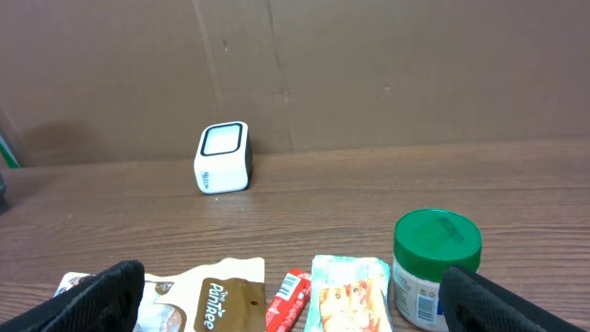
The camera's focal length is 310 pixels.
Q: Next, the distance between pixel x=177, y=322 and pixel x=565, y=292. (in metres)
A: 0.351 m.
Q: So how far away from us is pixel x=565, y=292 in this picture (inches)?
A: 10.9 in.
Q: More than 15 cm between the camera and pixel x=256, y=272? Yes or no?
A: Yes.
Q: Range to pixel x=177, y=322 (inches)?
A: 11.0 in.
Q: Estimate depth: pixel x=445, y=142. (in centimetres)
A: 58.5 cm.
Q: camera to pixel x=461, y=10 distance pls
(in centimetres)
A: 48.5 cm.
